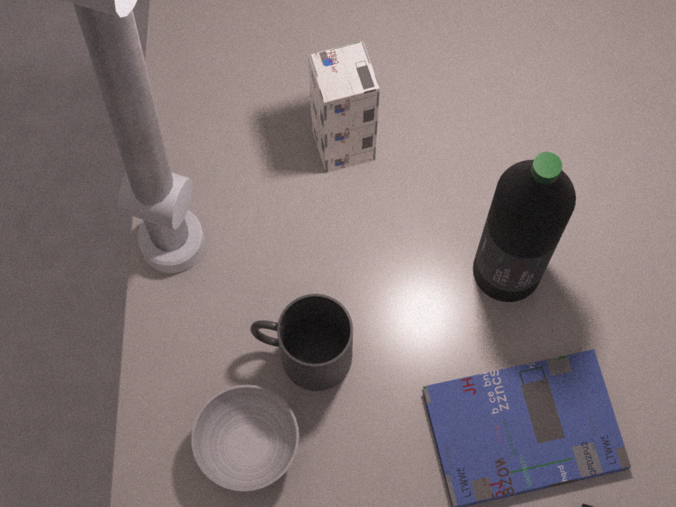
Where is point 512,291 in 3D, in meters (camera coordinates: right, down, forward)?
(0.216, 0.047, 1.431)

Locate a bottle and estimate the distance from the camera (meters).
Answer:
(523, 227), 1.250 meters

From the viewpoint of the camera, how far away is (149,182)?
127.4cm

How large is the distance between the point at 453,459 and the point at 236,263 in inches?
14.57

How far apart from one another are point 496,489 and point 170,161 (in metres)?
0.60

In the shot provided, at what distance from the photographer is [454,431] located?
1391 millimetres

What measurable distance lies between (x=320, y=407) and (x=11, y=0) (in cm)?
168.6

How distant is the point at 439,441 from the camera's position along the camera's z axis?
138.7 centimetres

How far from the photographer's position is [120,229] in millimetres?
2504

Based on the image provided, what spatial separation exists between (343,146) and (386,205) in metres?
0.10

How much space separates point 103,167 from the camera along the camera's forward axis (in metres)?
2.56

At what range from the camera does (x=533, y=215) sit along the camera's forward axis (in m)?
1.24

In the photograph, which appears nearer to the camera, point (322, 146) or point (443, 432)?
point (443, 432)

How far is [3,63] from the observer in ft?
8.71

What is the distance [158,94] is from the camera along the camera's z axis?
5.172 feet

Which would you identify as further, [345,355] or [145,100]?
[345,355]

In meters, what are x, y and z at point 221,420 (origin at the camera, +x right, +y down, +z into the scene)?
(-0.141, 0.202, 1.400)

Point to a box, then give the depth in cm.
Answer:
(343, 105), 137.5 cm
